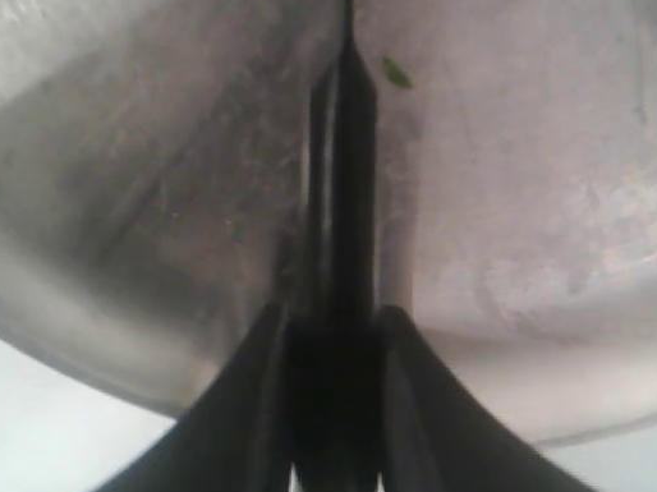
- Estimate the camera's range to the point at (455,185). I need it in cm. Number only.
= 11.9
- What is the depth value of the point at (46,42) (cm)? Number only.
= 10.9
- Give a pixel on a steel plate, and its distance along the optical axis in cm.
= (588,234), 12.3cm
